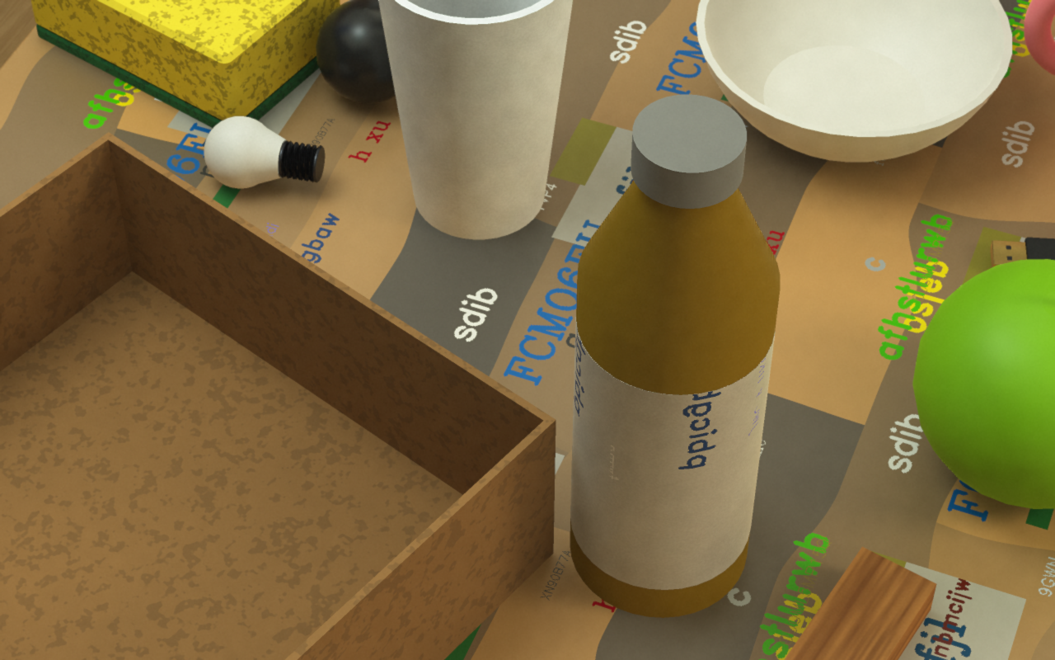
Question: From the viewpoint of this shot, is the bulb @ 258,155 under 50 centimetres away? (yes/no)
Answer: No.

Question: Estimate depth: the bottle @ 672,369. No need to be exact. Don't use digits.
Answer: Sixty-three centimetres.

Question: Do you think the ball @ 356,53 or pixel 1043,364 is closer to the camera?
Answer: Pixel 1043,364.

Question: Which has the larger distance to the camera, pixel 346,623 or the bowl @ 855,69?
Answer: The bowl @ 855,69.

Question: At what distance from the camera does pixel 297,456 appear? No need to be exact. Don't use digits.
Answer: Seventy-five centimetres.

